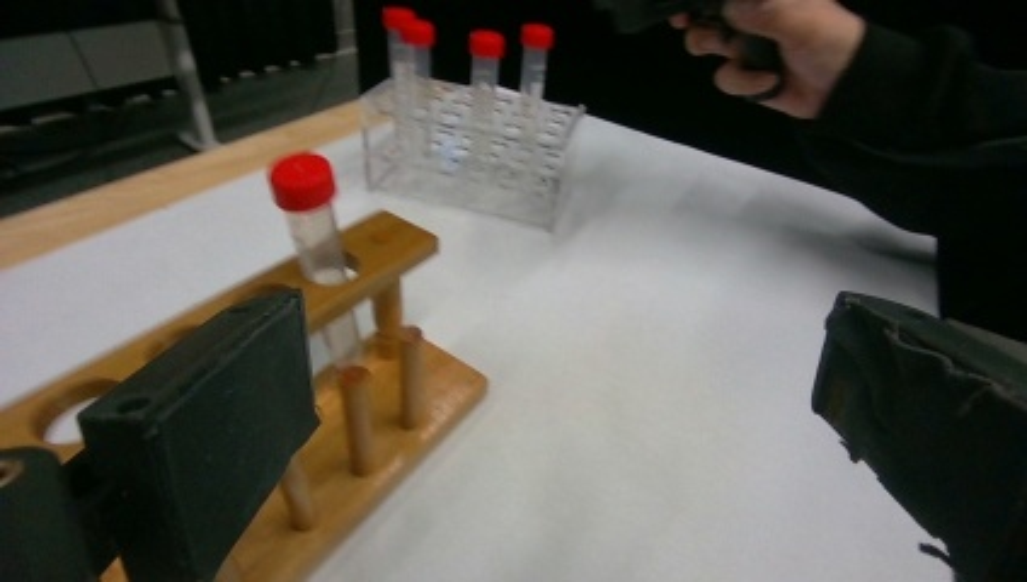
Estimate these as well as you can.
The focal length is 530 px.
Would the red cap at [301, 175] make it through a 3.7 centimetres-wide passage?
Yep.
